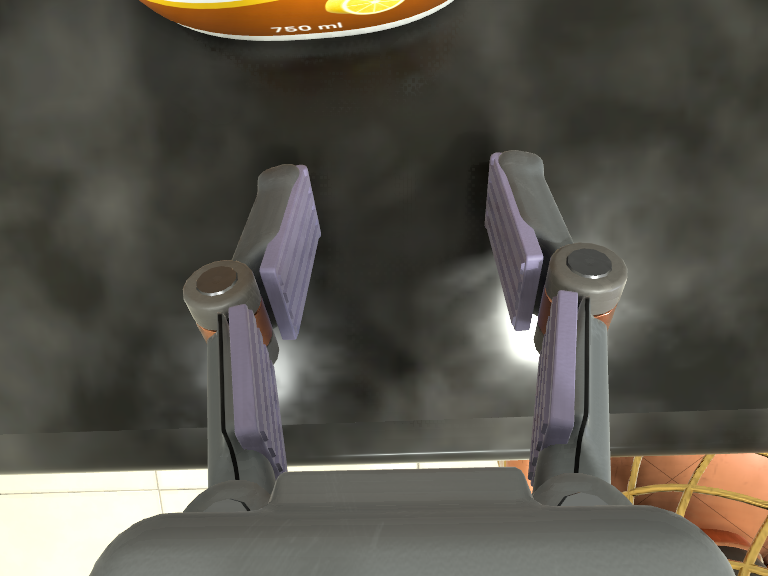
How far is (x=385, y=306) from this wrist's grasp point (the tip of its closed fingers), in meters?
0.042

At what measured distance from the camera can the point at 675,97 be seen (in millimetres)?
152

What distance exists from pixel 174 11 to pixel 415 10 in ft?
0.208

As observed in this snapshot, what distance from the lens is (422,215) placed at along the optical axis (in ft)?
0.532

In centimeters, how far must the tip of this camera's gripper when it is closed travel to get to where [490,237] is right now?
2.7

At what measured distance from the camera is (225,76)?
15.6 cm

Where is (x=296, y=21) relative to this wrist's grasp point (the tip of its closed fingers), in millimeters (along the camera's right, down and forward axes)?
(-28, -52, -4)

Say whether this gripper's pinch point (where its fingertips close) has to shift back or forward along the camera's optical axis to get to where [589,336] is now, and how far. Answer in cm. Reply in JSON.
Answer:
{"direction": "back", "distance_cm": 4.8}

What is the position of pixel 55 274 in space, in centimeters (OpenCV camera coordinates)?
(-11.4, -0.5, 17.1)

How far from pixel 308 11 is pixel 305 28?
1.3cm

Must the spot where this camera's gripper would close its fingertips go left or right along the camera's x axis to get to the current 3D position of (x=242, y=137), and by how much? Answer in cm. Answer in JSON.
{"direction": "left", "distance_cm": 5.0}

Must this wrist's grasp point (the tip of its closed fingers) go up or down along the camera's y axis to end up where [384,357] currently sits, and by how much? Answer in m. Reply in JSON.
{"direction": "down", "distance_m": 0.042}

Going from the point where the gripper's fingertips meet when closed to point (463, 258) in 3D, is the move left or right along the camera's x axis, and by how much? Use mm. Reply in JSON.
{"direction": "right", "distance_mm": 22}

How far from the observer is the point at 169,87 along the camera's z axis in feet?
0.518

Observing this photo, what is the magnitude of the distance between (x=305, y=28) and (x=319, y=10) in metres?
0.014

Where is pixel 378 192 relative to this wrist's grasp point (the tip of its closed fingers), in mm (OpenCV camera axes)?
(-6, -13, 26)

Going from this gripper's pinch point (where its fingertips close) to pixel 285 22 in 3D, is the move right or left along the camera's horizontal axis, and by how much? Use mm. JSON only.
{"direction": "left", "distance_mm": 31}

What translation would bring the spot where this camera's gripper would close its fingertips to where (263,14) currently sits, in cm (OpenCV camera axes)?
(-3.5, -5.1, -1.0)

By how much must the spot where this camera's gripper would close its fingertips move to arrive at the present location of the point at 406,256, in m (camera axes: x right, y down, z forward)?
(0.003, 0.008, 0.030)

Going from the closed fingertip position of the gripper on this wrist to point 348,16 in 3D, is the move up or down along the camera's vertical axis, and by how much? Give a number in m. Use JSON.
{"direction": "up", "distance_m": 0.053}
